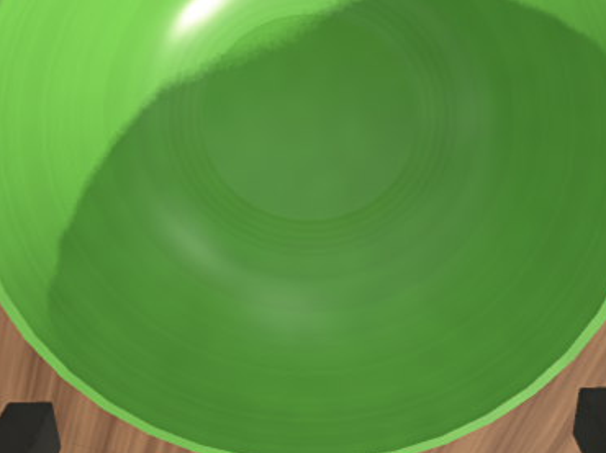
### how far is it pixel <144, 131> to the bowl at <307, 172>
50 mm

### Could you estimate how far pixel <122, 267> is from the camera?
226 mm

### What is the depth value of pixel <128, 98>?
220 mm

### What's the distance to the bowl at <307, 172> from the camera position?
239 mm

